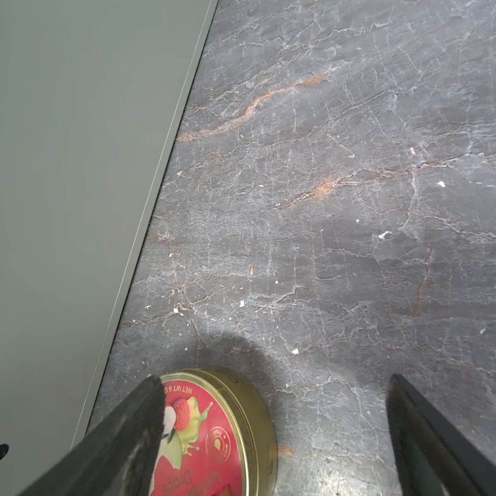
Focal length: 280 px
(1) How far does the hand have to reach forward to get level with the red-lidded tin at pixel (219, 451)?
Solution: 0.025 m
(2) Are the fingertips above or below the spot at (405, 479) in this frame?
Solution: above
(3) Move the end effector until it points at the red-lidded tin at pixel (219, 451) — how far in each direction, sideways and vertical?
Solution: left 0.029 m, down 0.080 m
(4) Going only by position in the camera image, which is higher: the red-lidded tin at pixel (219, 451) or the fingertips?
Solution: the fingertips
